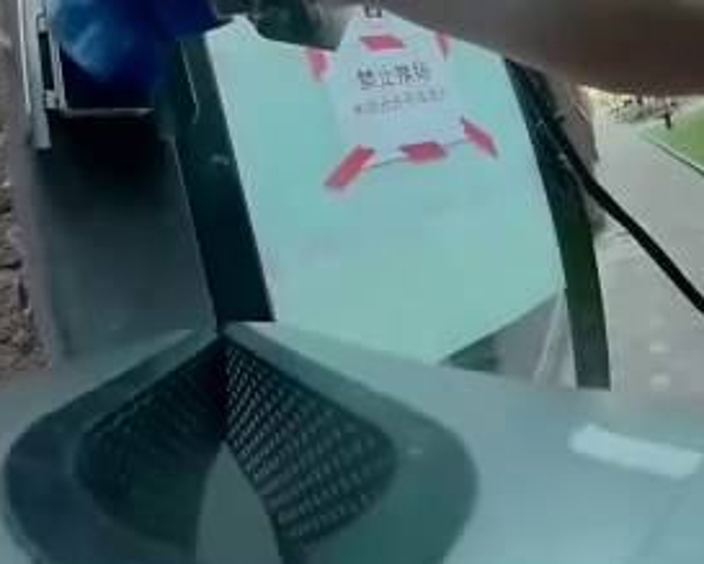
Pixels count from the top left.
Distance of pixel (491, 6) relative to pixel (318, 39)? [centimeters] Number only.

11.1

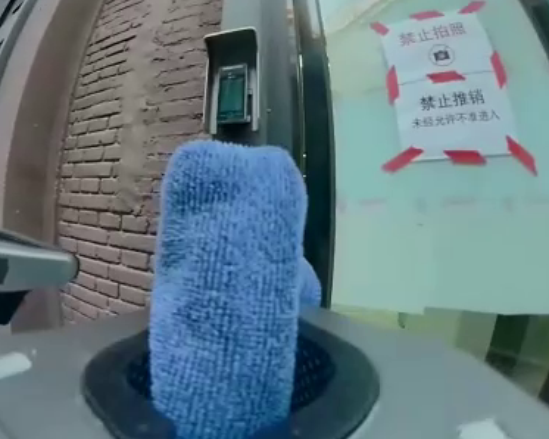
Distance of pixel (165, 59) relative to pixel (131, 173)? [centimeters] Number only.

45.3

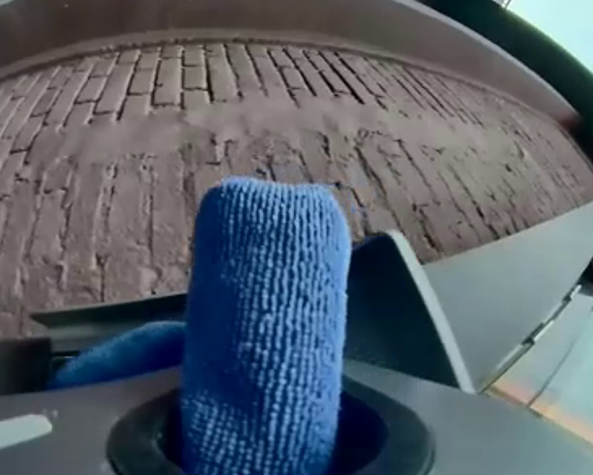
Distance of pixel (322, 139) relative to the cloth at (257, 327)? [centimeters] Number only.

48.2

